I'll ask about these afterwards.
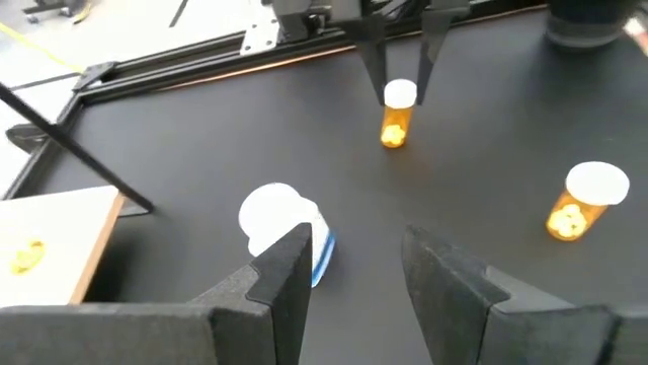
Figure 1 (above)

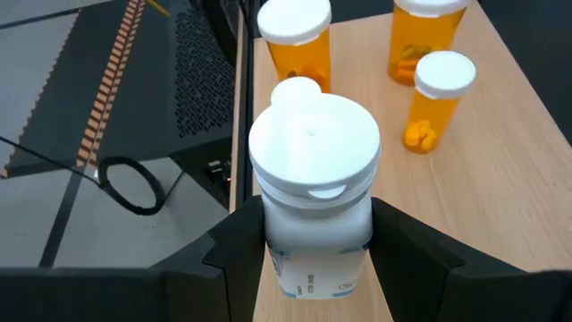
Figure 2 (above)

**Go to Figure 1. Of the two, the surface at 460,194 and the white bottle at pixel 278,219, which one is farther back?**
the surface at 460,194

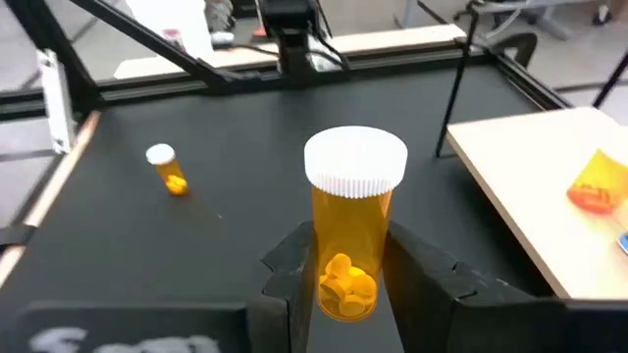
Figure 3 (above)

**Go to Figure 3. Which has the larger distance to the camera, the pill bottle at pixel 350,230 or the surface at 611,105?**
the surface at 611,105

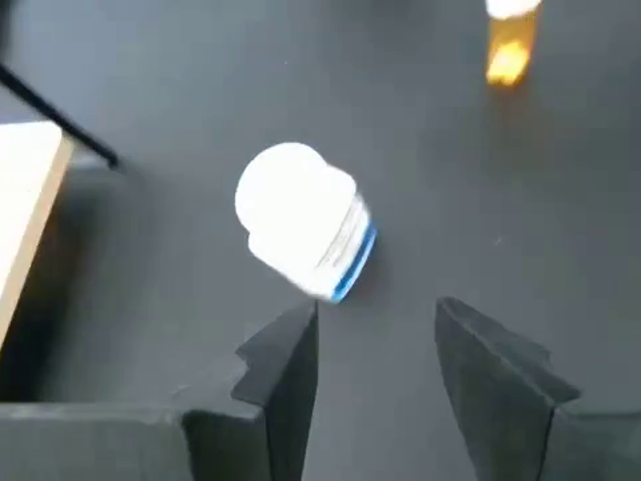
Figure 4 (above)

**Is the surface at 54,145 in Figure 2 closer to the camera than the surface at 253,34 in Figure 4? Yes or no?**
no

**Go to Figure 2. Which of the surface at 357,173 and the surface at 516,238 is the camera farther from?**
the surface at 516,238

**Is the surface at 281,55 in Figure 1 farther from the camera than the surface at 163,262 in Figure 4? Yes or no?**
yes

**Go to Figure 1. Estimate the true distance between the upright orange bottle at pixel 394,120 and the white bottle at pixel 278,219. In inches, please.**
around 5.8in

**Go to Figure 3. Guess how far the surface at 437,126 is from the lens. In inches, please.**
around 18.0in

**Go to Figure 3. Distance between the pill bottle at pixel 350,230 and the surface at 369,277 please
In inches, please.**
around 0.8in

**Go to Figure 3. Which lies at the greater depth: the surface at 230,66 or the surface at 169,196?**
the surface at 230,66

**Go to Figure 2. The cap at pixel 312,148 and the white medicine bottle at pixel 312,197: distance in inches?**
around 0.5in

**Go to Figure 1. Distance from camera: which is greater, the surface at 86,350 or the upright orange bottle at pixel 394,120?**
the upright orange bottle at pixel 394,120

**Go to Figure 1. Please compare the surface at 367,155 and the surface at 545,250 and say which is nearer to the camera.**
the surface at 545,250

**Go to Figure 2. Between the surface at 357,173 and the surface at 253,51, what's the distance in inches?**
around 8.8in

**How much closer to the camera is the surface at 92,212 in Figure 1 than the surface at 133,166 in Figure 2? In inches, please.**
36.2in

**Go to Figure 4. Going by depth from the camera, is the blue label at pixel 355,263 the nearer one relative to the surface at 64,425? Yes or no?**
no

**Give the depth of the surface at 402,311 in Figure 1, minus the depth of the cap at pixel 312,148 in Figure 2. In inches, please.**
6.2in

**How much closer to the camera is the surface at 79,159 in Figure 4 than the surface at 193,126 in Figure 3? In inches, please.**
5.8in

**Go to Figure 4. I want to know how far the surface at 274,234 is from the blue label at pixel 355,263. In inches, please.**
around 2.3in

